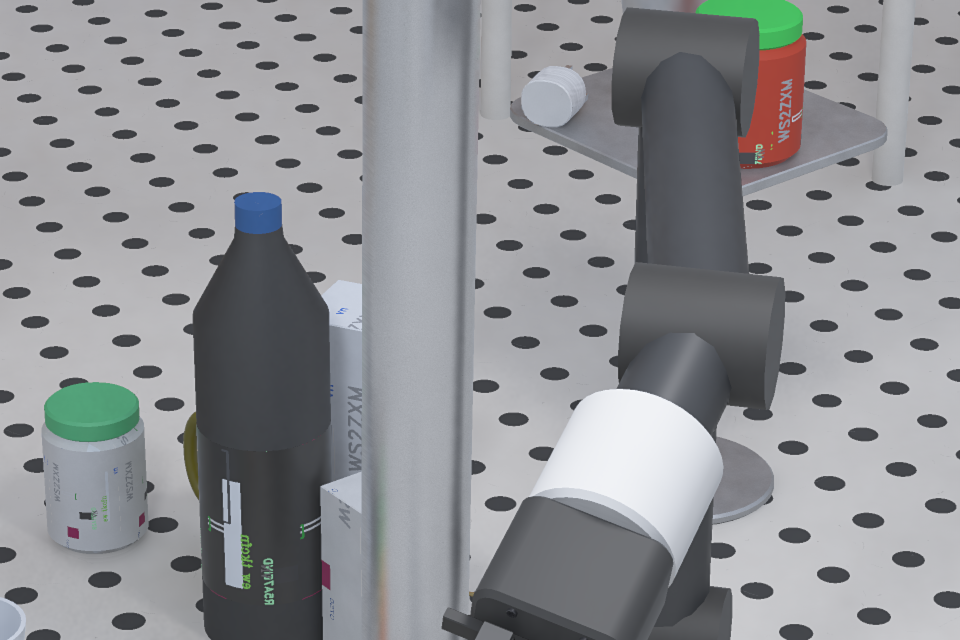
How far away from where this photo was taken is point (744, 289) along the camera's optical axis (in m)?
1.473

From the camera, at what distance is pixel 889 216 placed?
9.029 feet

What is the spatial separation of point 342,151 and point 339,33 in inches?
11.92

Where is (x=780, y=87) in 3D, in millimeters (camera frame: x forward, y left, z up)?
(2082, -198, 153)

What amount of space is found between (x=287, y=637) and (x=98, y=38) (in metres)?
1.173

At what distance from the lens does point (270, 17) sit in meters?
3.187

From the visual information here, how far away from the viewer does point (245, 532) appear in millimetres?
2057

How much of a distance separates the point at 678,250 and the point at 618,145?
2.068 ft

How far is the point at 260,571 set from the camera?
2.069 m

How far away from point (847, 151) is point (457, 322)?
0.489m

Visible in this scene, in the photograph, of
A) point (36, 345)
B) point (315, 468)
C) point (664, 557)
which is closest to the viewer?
point (664, 557)

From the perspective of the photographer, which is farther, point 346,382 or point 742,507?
point 742,507

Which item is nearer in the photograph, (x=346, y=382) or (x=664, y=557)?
(x=664, y=557)

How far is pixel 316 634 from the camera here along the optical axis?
2108mm

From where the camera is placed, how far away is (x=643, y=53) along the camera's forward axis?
5.472ft

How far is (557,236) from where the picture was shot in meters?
2.710

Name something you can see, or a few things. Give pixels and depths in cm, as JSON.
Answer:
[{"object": "jar", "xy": [94, 468], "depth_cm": 218.2}, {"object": "charger", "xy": [553, 96], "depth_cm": 215.9}]

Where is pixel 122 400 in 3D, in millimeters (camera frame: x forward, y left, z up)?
(2202, 249, -56)
